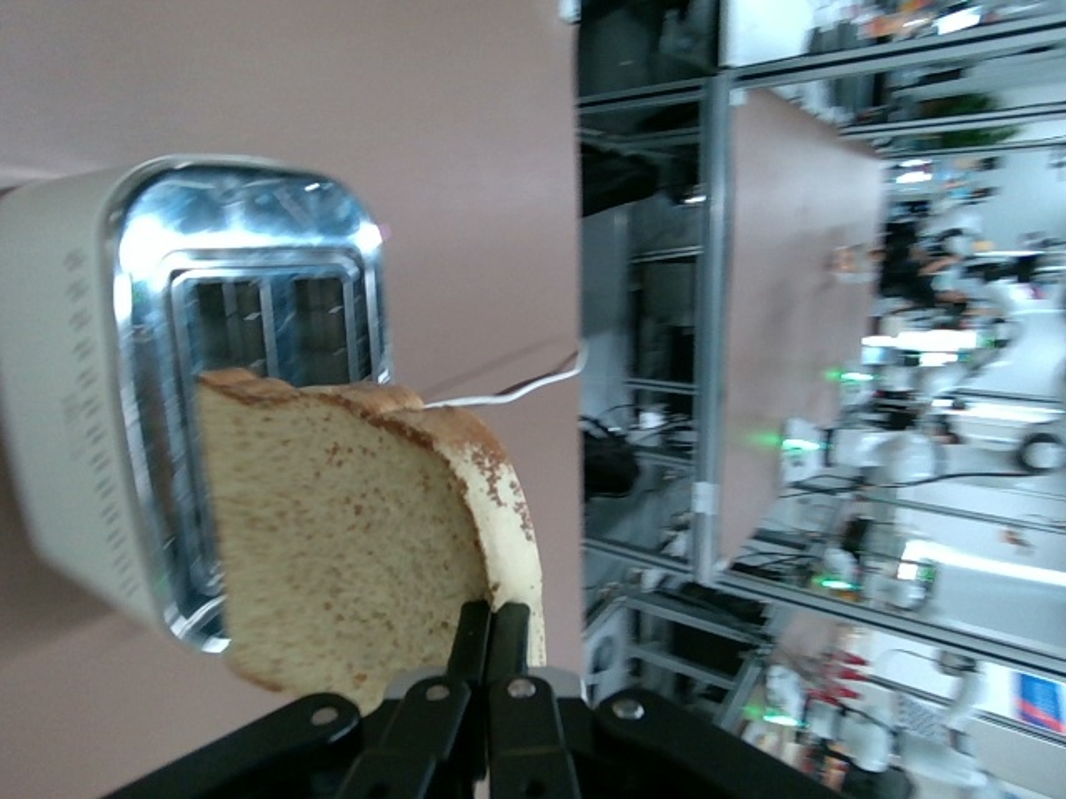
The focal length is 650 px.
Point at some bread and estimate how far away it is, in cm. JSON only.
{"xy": [368, 508], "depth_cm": 17.0}
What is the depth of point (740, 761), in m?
0.095
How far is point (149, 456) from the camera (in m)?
0.285
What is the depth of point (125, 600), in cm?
31.8
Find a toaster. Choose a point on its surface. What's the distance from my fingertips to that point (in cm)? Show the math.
Where the fingertips would meet: at (494, 636), depth ≈ 16.4 cm
Toaster: at (172, 267), depth ≈ 28.1 cm
Forward = object depth - fingertip depth = 28.1 - 16.4 = 11.7 cm
Right of the fingertips ≈ -14.9 cm
Down from the fingertips ≈ -11.9 cm
Distance = √(forward² + right² + down²) = √(11.7² + (-14.9)² + (-11.9)²) = 22.4 cm
